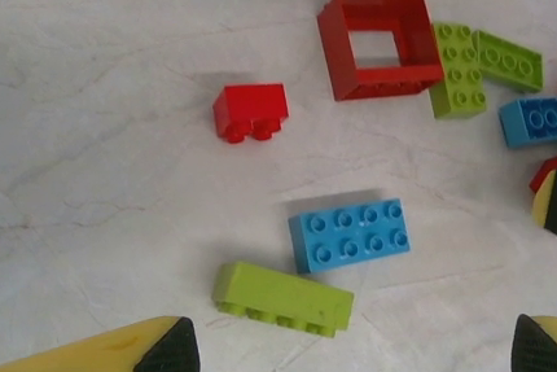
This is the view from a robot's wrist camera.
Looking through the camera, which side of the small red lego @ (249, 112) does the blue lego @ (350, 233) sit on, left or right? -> Right.
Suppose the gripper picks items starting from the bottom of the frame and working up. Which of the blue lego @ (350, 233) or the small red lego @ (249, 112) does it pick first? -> The blue lego.
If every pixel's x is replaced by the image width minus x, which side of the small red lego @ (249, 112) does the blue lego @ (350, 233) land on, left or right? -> Left.
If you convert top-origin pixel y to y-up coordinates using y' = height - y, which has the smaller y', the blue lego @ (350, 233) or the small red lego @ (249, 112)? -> The blue lego.
